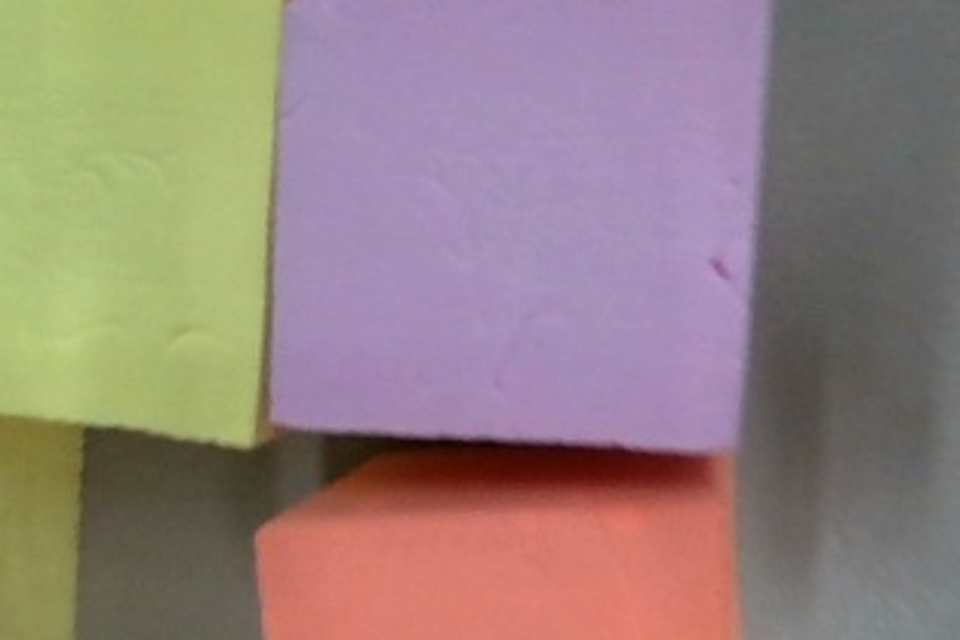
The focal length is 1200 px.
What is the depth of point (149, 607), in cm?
21.5
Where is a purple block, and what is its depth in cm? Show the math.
Location: (518, 161)
Edge pixels: (280, 173), (753, 199)
Apparent size = √((753 − 280)² + (199 − 173)²) = 474 px
True size ≈ 5.9 cm
Distance = focal length × true size / apparent size = 1200 × 5.9 / 474 = 14.9 cm
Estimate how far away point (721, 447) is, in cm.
14.8
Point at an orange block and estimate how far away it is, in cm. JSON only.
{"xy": [503, 629], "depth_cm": 14.7}
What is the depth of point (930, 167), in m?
0.201
